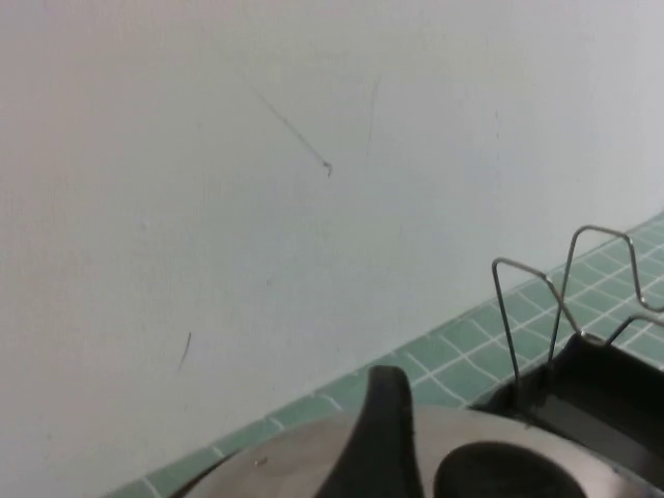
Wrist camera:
Give the depth of the surface at (175, 334) relative to the camera. No need to be exact. Answer in a sentence.
That's 394 mm.

Measure the straight-line distance from the surface at (635, 46) to the surface at (175, 334). No need to be exact. Tell me briefly.
Best guess: 537 mm.

How far back from the lens is the surface at (394, 208)? No need to be exact. Tell me briefly.
Roughly 476 mm.

is the surface at (558, 375) behind the surface at (166, 398) depth-wise
Yes or no?
Yes.

Please report the distance between the lens and the surface at (107, 365). No need to be exact. Tell me briefly.
Looks like 371 mm.

